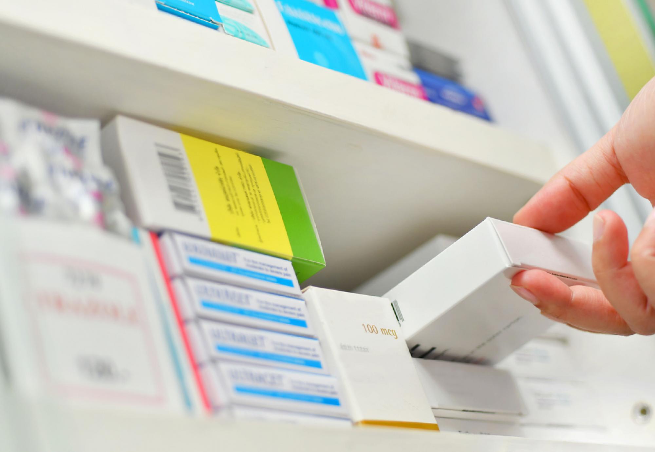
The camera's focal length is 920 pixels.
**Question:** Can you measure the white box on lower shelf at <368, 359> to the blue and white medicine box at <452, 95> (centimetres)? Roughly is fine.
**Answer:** Approx. 22 centimeters

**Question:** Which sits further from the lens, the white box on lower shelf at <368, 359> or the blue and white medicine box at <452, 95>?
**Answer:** The blue and white medicine box

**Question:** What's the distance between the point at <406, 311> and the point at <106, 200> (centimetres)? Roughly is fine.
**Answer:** Approx. 13 centimeters

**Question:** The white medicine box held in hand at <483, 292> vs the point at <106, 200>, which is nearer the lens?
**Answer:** The point at <106, 200>

